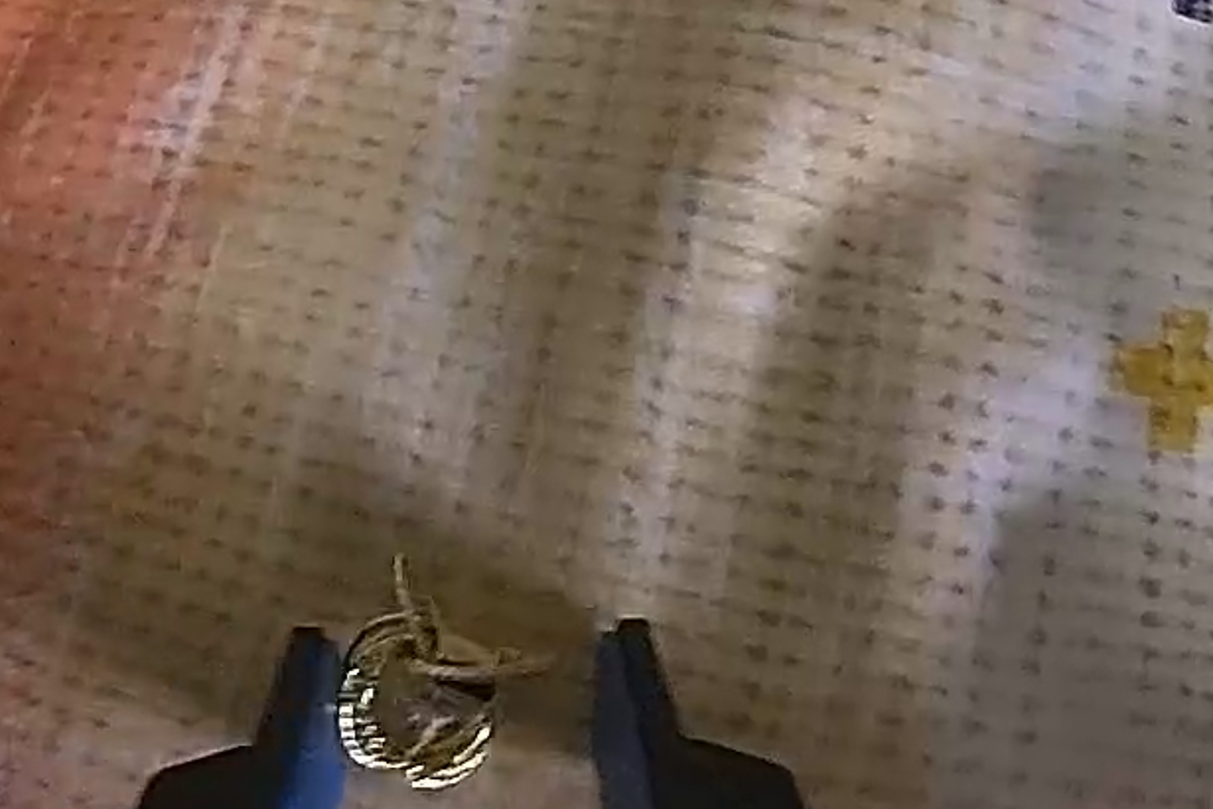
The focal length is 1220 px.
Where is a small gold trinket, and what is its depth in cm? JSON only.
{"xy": [419, 695], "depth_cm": 12.3}
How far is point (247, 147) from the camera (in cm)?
14.5
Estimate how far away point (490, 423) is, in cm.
13.1
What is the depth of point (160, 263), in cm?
14.2
